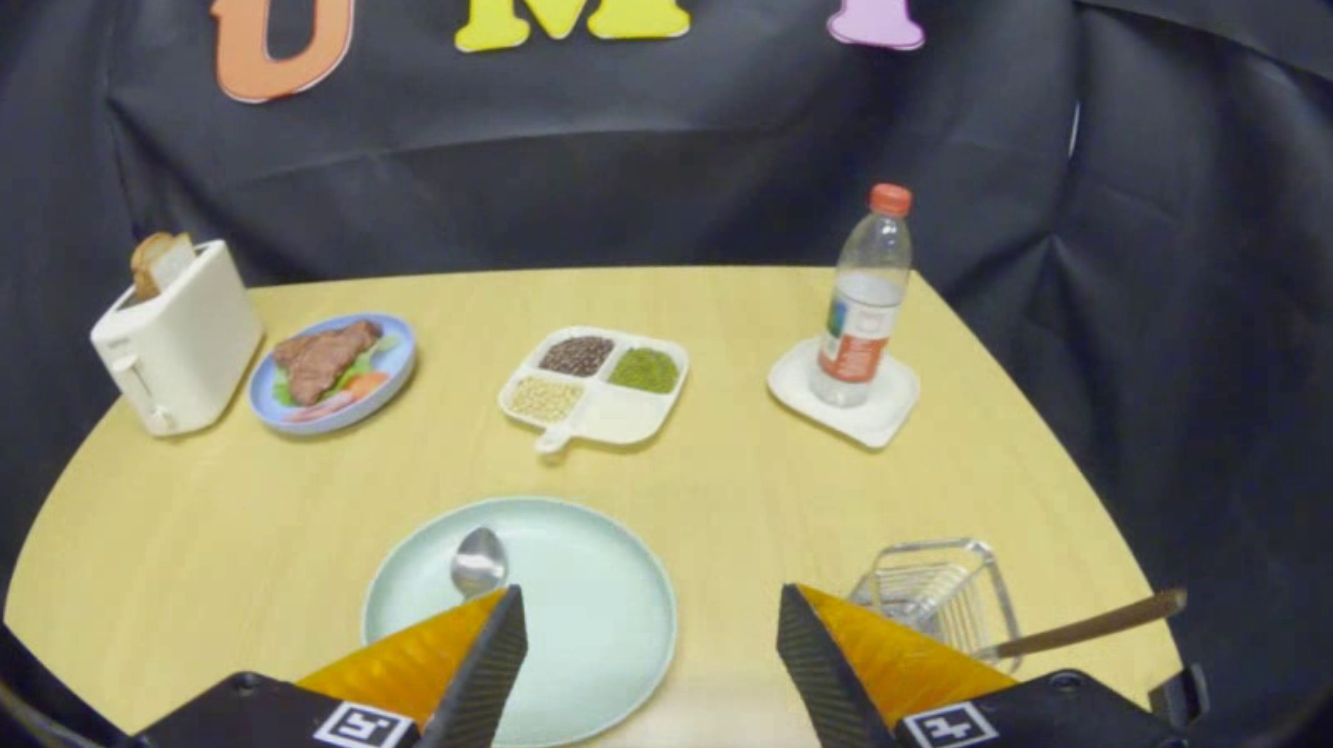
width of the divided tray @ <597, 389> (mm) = 180
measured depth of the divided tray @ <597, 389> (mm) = 501
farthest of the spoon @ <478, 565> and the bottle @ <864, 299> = bottle
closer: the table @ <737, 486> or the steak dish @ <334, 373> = table
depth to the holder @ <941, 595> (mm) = 295
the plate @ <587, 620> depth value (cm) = 31.0
